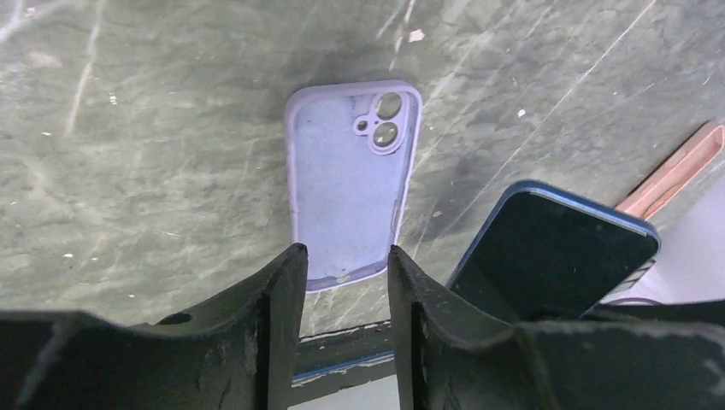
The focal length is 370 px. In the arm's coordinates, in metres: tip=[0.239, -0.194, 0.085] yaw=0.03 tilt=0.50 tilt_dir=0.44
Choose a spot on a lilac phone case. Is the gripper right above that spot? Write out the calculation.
Lilac phone case: pixel (348, 174)
Going straight down, the gripper lands at: (290, 161)
Offset right in the image ≈ 0.035 m
Offset up in the image ≈ -0.021 m
Image right, in the arm's axes = (cos(yaw), sin(yaw)) = (cos(0.03), sin(0.03)) = (1.000, 0.030)
Image up, in the arm's axes = (-sin(yaw), cos(yaw)) = (-0.030, 1.000)
Move = offset right × image right + offset up × image up = 0.035 × (1.000, 0.030) + (-0.021) × (-0.030, 1.000) = (0.036, -0.020) m
Goal = tip + move = (0.239, -0.194) + (0.036, -0.020) = (0.275, -0.214) m
Length of the move = √(0.036² + (-0.020)²) = 0.041 m
Lined up (within 0.02 m)? 0.041 ≥ 0.02, so no
